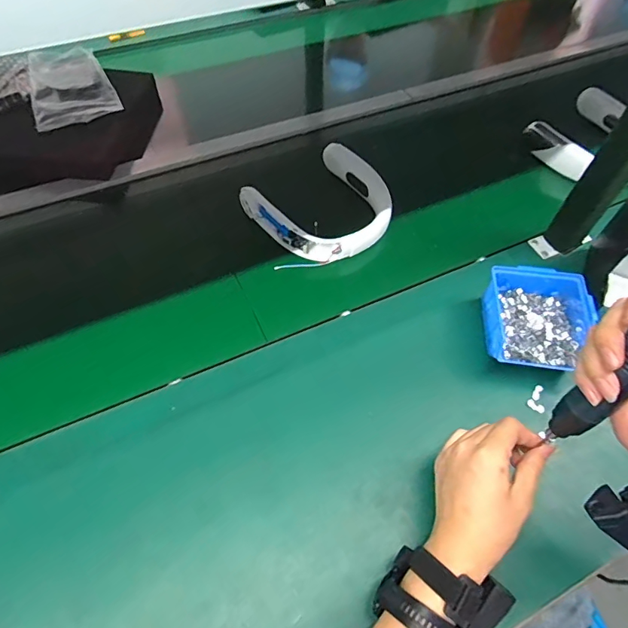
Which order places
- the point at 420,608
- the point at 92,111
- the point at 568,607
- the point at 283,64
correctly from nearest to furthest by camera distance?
the point at 420,608, the point at 568,607, the point at 92,111, the point at 283,64

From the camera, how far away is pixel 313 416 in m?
0.539

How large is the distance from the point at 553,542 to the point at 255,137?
0.873 m

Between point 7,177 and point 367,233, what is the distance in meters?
0.639

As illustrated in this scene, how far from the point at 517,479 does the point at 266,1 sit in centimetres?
128.8

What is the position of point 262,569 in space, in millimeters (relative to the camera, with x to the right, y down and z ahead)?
(-52, 260, 446)

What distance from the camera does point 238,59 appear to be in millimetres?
1362

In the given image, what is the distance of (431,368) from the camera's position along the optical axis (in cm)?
58.5

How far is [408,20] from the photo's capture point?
61.69 inches

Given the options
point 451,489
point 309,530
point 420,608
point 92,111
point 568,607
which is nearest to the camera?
point 420,608

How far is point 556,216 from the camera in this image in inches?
28.09

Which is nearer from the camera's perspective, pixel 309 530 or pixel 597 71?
pixel 309 530

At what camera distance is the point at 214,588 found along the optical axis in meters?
0.440

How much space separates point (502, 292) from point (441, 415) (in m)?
0.208

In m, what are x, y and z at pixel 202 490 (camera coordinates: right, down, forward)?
(-0.125, 0.197, 0.490)

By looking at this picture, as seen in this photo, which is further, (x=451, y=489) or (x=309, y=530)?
(x=309, y=530)

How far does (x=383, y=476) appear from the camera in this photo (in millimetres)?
506

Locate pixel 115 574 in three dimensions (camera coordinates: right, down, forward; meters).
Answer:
(-0.204, 0.268, 0.452)

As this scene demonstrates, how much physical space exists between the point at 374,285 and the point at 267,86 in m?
1.050

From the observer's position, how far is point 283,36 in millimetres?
1255

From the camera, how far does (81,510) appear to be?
50.5 centimetres

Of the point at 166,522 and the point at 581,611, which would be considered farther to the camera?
the point at 581,611

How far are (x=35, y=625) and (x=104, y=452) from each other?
17.1 cm
